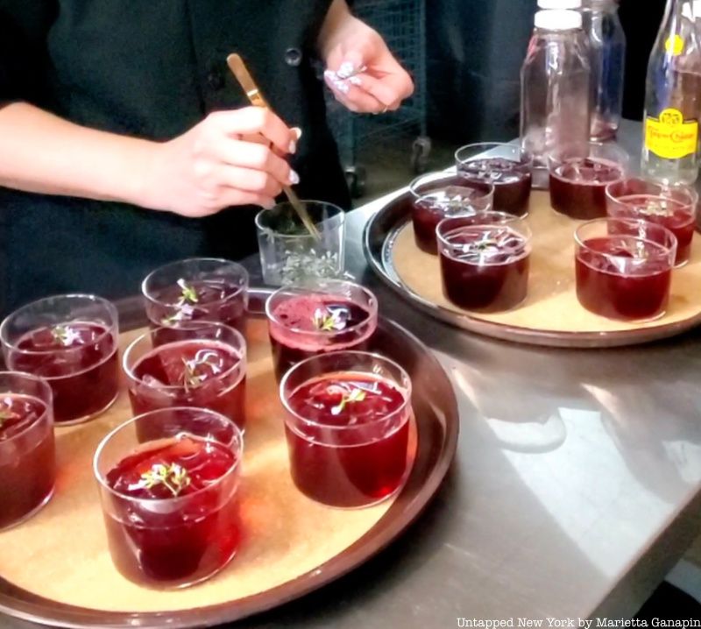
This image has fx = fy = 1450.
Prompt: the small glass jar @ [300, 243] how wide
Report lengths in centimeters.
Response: 6.8

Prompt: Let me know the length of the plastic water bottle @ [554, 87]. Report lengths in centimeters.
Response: 16.9

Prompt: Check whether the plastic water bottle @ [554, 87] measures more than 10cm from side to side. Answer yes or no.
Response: No

